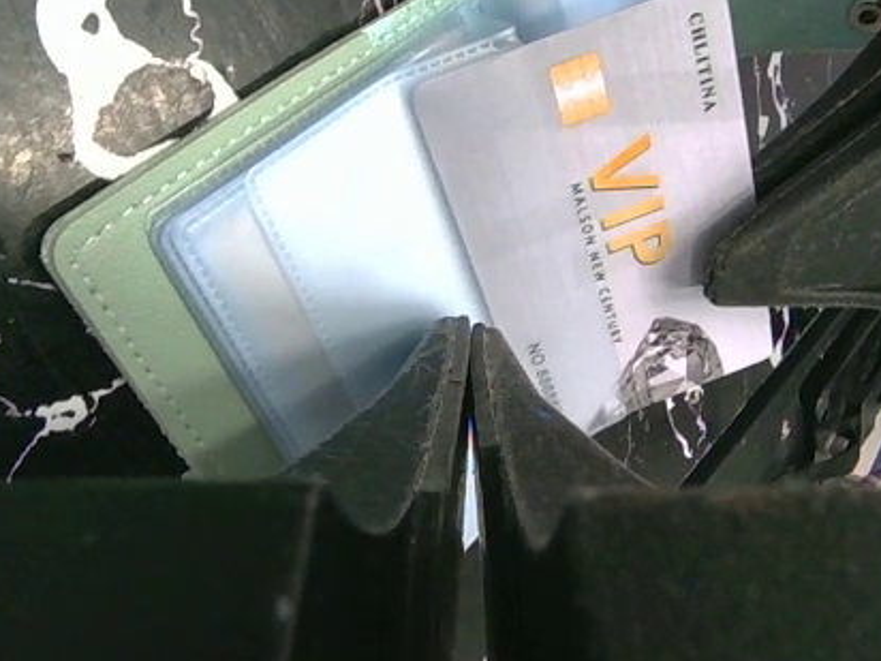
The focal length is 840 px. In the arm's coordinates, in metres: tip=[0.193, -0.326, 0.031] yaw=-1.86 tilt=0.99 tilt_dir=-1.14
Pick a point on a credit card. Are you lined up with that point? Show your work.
Credit card: pixel (591, 148)
Spot straight below the gripper: (407, 322)
Gap right in the picture ≈ 0.017 m
Gap up in the picture ≈ 0.034 m
Picture right, in the arm's axes = (cos(yaw), sin(yaw)) = (cos(-1.86), sin(-1.86)) = (-0.285, -0.958)
Picture up, in the arm's axes = (-sin(yaw), cos(yaw)) = (0.958, -0.285)
Move = gap right × picture right + gap up × picture up = 0.017 × (-0.285, -0.958) + 0.034 × (0.958, -0.285) = (0.028, -0.026) m
New position = tip + move = (0.193, -0.326) + (0.028, -0.026) = (0.221, -0.352) m
Distance to move = √(0.028² + (-0.026)²) = 0.038 m
Lined up (within 0.02 m)? 0.038 ≥ 0.02, so no
